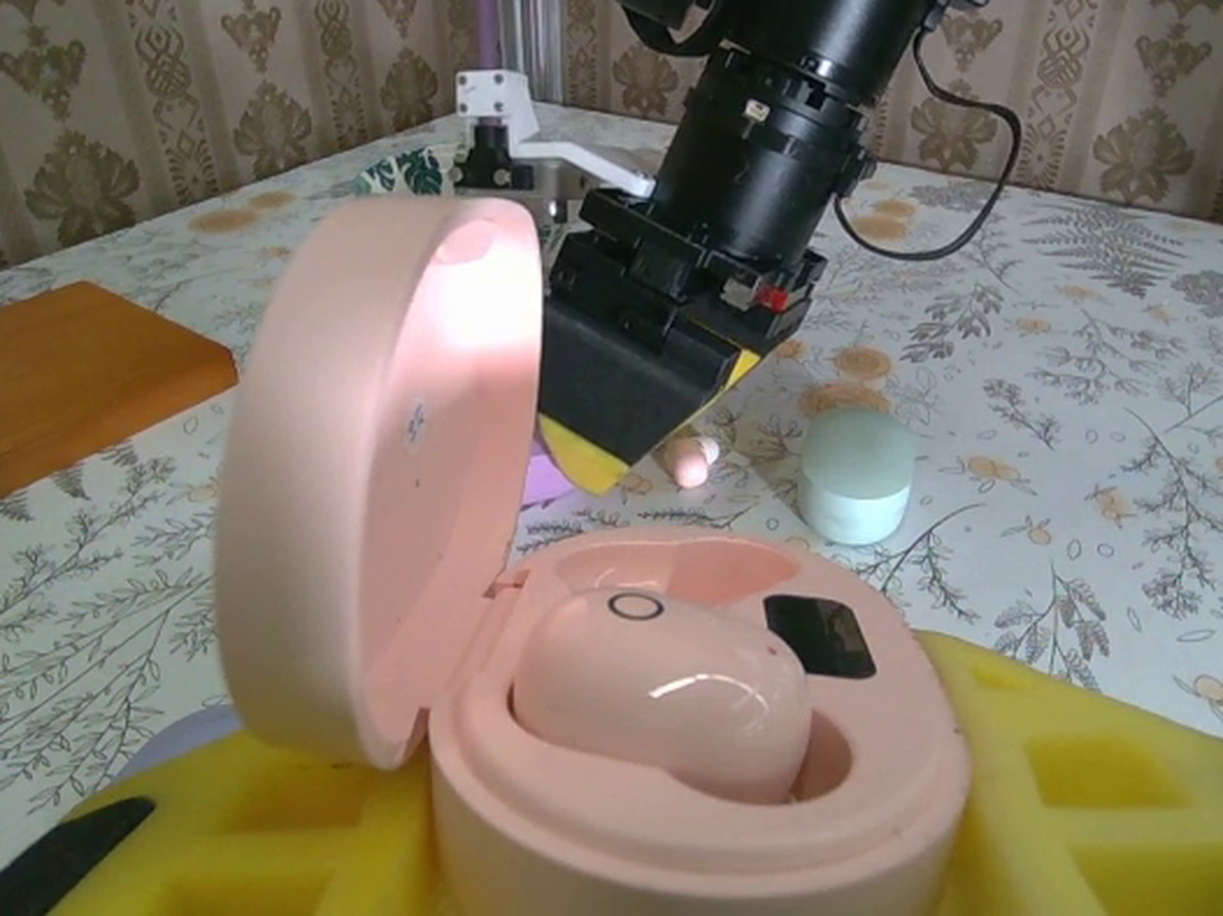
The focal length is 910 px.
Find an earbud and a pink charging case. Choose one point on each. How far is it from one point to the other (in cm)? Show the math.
Earbud: at (670, 684), depth ≈ 5.9 cm
Pink charging case: at (361, 449), depth ≈ 4.8 cm
Offset in the image plane ≈ 2.3 cm
Depth offset = 5.9 − 4.8 = 1.1 cm
Straight-line distance = √(offset in the image plane² + depth offset²) = √(2.3² + 1.1²) = 2.5 cm
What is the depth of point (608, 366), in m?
0.28
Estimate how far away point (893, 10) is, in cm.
26.8
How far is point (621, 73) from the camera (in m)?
0.84
